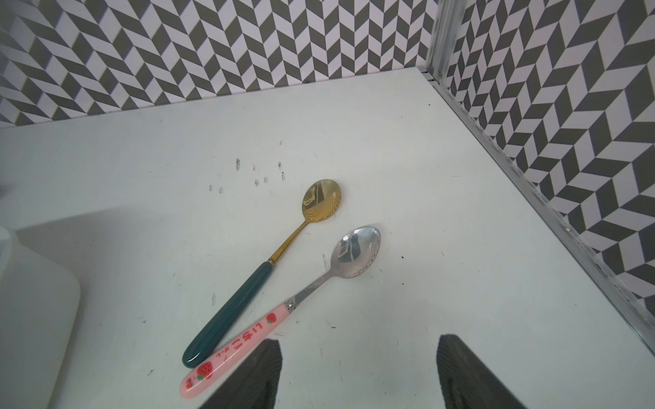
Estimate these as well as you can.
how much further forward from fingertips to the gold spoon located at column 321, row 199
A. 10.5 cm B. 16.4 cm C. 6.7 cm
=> B.
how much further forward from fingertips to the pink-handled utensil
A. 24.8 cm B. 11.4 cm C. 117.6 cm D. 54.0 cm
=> B.
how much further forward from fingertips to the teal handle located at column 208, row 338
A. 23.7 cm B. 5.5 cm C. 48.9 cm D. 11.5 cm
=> B.
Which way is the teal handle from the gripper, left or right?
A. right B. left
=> B.
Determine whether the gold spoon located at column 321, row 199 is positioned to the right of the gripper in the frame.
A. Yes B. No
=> B.
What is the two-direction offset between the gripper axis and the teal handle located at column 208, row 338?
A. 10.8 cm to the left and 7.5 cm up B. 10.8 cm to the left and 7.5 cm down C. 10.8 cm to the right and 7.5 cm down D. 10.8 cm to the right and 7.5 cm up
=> B.
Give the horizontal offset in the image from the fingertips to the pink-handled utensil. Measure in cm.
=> 1.0 cm to the right
